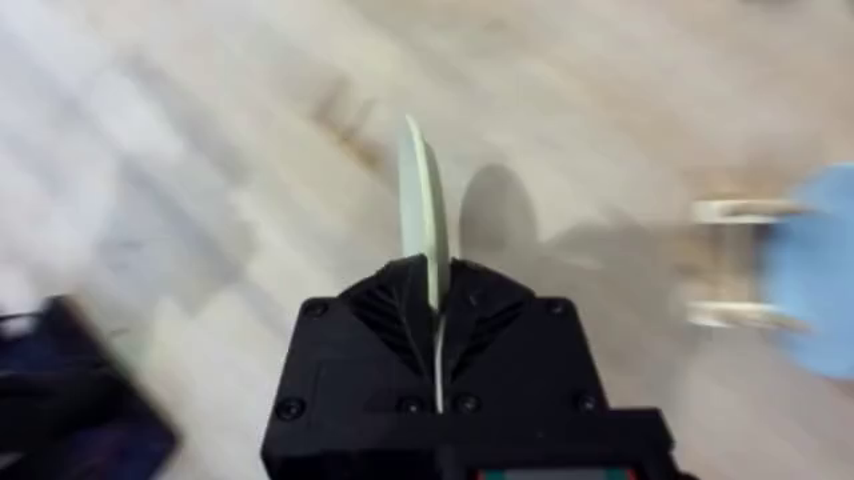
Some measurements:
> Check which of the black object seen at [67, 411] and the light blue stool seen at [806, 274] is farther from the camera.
black object
